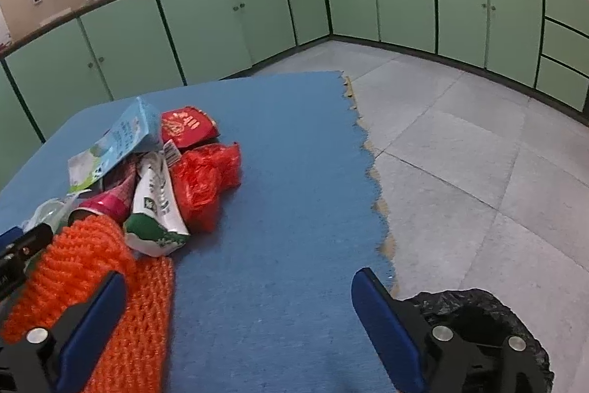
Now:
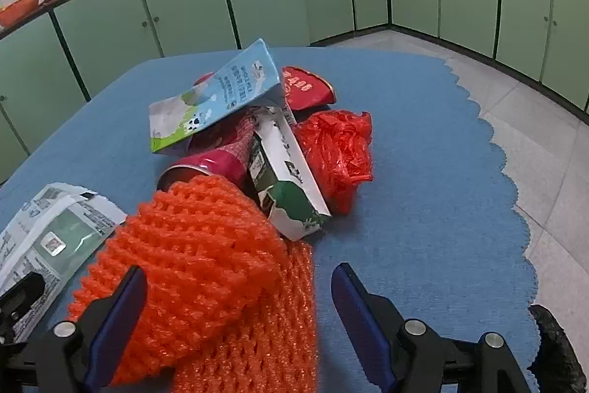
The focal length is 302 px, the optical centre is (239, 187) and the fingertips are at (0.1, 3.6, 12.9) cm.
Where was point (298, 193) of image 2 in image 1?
[148, 221]
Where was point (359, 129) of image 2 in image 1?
[214, 161]
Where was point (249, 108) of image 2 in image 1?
[134, 155]
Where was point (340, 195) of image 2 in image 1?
[200, 217]
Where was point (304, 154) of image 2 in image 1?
[173, 187]
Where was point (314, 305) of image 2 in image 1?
[164, 302]
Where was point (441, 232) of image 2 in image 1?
[290, 238]
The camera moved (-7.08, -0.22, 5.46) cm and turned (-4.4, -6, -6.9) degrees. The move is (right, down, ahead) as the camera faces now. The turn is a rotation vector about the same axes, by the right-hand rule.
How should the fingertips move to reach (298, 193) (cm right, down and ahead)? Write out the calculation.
In image 1: (148, 221)
Lens distortion: small
With the camera's turn undone = (148, 221) rotated by (4.4, 6, 6.9) degrees = (180, 188)
Parallax in x = 180 - 298 = -118 px
Pixels from centre = 180 - 239 = -59 px
Depth = (focal length * move right - pixels from centre * move ahead) / parallax = (302 * (-7.08) - (-59) * 5.46) / (-118) = (-2138.16 - (-322.14)) / (-118) = -1816.02 / (-118) = 15.4 cm
Right of the camera = (x - centre x) * depth / focal length = (298 - 239) * 15.4 / 302 = 3.0 cm
Down from the camera = (y - centre y) * depth / focal length = (193 - 187) * 15.4 / 302 = 0.3 cm
From the fingertips = (right, down, depth) - fingertips = (3.0, 0.3, 15.4) - (0.1, 3.6, 12.9) = (2.9, -3.3, 2.5) cm
Between the fingers? no
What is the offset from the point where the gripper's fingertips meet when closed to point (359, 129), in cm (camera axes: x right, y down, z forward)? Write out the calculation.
In image 1: (214, 161)
Lens distortion: too large to triangulate
Estimated depth ≈ 18.9 cm
Right of the camera ≈ 8.0 cm
Down from the camera ≈ -3.9 cm
From the fingertips = (right, down, depth) - fingertips = (8.0, -3.9, 18.9) - (0.1, 3.6, 12.9) = (7.9, -7.5, 6.0) cm
Between the fingers? no
